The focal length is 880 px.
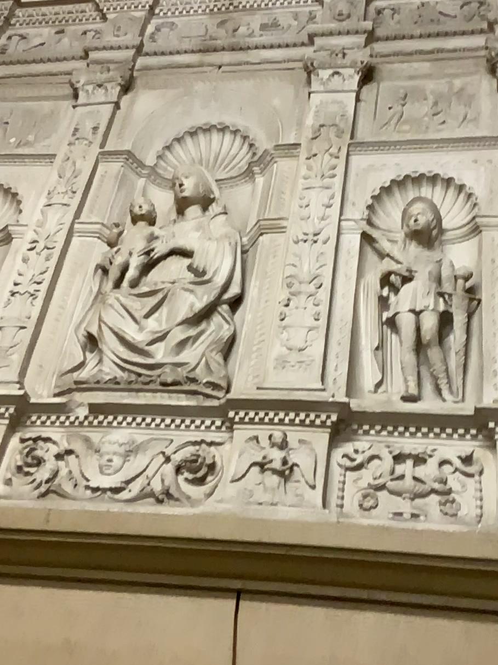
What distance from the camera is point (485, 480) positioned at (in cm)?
181

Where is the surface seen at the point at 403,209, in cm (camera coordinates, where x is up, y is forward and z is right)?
(34, 238, 42)

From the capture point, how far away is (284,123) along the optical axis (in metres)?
2.68

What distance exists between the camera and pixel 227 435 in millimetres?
2004

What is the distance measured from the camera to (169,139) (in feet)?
9.07

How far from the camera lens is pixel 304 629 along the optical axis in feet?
5.55

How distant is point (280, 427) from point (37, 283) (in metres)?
0.87

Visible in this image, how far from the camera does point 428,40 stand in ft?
9.06

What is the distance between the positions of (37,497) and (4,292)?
0.69 metres

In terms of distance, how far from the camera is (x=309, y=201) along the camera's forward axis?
7.94 ft

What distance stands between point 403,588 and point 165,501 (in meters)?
0.56

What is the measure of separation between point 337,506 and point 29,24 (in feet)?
7.31

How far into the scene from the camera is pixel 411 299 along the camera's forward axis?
2185mm

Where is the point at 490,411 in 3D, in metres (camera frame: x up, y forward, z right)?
(-0.17, 1.89, 0.52)

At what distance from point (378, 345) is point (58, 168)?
122 centimetres

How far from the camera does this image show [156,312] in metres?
2.29

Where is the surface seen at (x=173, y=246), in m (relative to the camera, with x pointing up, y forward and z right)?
(0.24, 2.43, -0.21)
